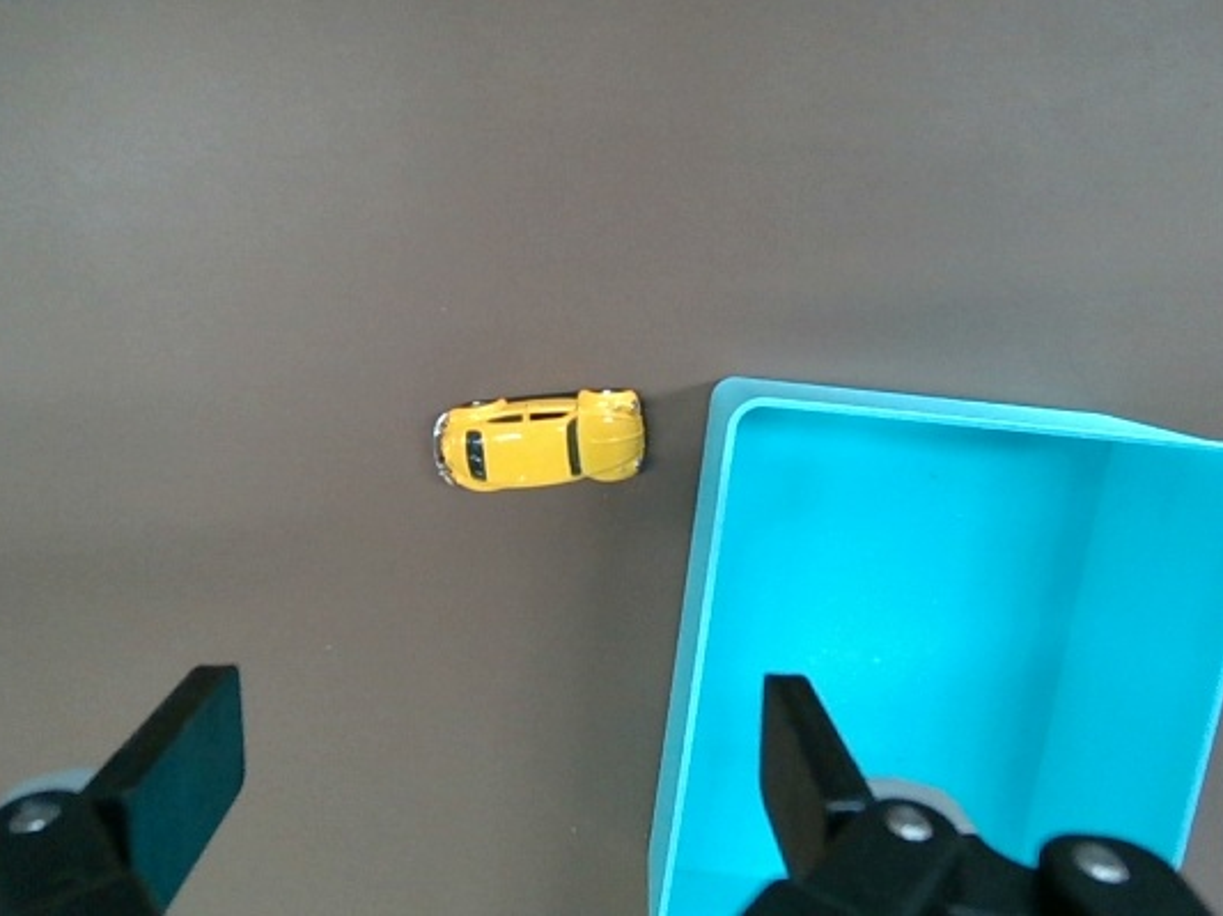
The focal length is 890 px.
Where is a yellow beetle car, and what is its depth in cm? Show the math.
Location: (540, 439)
Opposite edges: (434, 448), (644, 432)
Size in the image = √((644 − 434)² + (448 − 432)²) = 211 px
Physical size ≈ 11.1 cm
Distance = focal length × physical size / size in the image = 890 × 11.1 / 211 = 46.8 cm
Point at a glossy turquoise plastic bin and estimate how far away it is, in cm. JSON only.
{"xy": [1008, 588], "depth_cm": 49.2}
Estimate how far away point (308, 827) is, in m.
0.52
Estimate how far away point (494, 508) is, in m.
0.49
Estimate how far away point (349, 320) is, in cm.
47.1
